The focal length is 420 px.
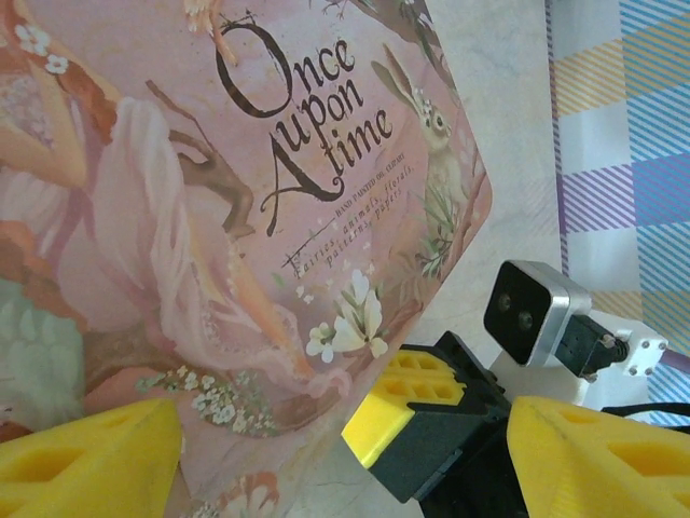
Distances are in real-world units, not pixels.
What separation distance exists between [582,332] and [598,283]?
50.6 cm

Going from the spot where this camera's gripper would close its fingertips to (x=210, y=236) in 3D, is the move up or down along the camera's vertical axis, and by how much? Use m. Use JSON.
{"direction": "up", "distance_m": 0.041}

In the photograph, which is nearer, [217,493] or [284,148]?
[217,493]

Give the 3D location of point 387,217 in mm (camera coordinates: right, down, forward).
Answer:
(18, -16, 157)

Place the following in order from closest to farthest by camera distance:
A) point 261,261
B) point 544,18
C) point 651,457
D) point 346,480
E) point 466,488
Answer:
1. point 651,457
2. point 261,261
3. point 466,488
4. point 346,480
5. point 544,18

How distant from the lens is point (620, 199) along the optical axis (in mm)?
586

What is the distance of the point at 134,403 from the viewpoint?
0.09 meters

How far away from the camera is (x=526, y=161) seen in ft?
1.64

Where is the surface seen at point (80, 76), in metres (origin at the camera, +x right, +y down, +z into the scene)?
(-0.055, -0.039, 0.090)

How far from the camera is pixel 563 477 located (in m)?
0.07

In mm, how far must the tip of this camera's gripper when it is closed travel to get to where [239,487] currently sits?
39

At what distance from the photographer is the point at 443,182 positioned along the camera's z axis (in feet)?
0.60

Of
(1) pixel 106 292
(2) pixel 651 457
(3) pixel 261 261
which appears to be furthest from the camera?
(3) pixel 261 261

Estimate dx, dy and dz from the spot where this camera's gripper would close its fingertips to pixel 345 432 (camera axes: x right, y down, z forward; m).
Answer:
(0.002, 0.039, 0.090)

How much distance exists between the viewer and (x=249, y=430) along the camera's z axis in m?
0.11

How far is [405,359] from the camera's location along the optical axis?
0.688 feet

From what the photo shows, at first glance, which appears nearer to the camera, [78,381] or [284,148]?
[78,381]

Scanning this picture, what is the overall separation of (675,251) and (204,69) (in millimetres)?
643

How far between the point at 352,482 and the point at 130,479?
216 mm

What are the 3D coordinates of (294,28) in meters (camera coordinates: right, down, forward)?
(-0.014, -0.071, 0.129)

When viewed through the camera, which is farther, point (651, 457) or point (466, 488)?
point (466, 488)

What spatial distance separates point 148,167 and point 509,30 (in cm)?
51.6

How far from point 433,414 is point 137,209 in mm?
138

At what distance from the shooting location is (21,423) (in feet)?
0.26

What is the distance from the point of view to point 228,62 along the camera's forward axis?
11.3 centimetres

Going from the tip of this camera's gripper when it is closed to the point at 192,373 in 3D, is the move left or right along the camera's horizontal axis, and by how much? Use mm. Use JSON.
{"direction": "left", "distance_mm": 36}
